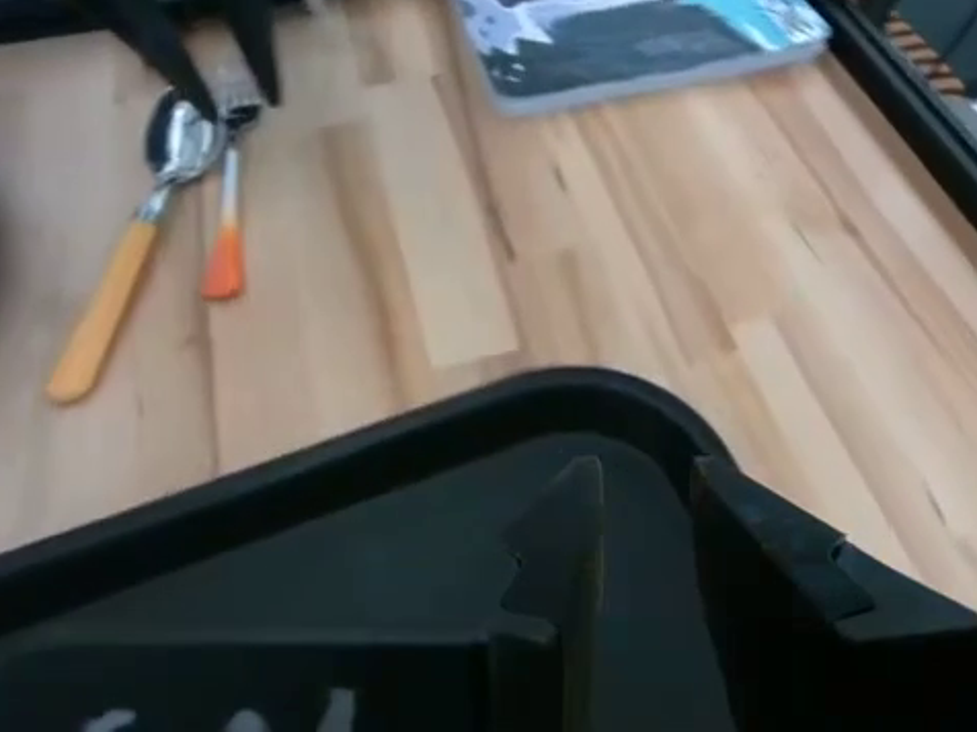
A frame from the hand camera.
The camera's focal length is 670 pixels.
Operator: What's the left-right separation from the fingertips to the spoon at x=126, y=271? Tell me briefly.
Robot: 23.3 centimetres to the left, more or less.
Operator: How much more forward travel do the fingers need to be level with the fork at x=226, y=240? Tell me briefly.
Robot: Still 23.6 centimetres.
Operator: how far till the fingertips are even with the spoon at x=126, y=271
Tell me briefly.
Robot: Looks like 21.5 centimetres.
